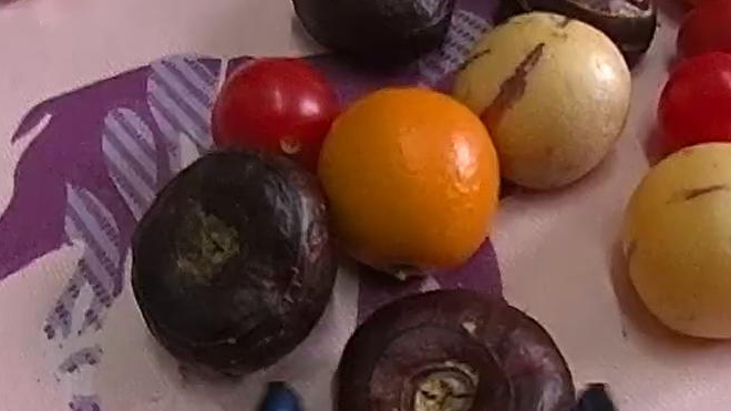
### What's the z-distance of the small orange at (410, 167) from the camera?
The small orange at (410, 167) has a depth from the camera of 12.2 cm.

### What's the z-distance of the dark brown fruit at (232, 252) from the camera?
The dark brown fruit at (232, 252) has a depth from the camera of 11.7 cm.

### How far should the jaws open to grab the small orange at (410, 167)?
For the small orange at (410, 167), the width is 3.4 cm.

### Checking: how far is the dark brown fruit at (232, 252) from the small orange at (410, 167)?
Straight-line distance, the dark brown fruit at (232, 252) to the small orange at (410, 167): 3.5 cm.

